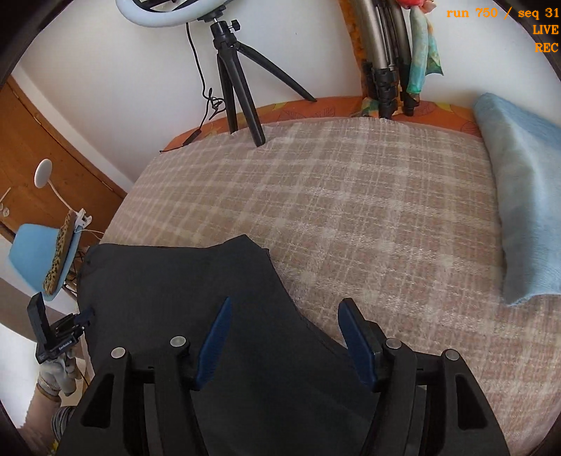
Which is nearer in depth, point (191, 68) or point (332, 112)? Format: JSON {"estimate": "point (332, 112)"}
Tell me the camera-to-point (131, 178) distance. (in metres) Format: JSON {"estimate_m": 1.364}
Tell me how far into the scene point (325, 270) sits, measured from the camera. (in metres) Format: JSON {"estimate_m": 0.159}
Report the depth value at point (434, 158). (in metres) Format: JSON {"estimate_m": 0.162}
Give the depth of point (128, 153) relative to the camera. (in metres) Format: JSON {"estimate_m": 0.900}
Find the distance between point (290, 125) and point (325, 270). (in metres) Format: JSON {"estimate_m": 0.220}
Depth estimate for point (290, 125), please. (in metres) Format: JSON {"estimate_m": 0.274}
